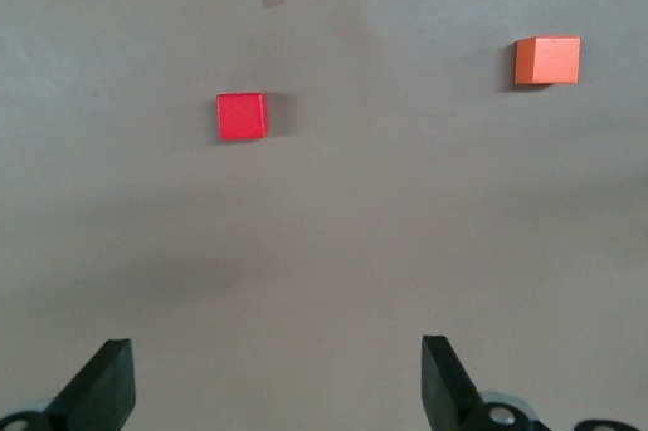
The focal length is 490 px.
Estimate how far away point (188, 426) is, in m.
0.634
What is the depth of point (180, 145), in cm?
57.6
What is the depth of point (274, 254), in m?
0.596
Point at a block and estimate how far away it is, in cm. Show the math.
Location: (549, 59)
Endpoints: (547, 37), (547, 83)
Apparent size = 83 - 37 = 46 px
Real size ~ 4.9 cm
Distance = focal length * real size / apparent size = 490 * 4.9 / 46 = 52.2 cm
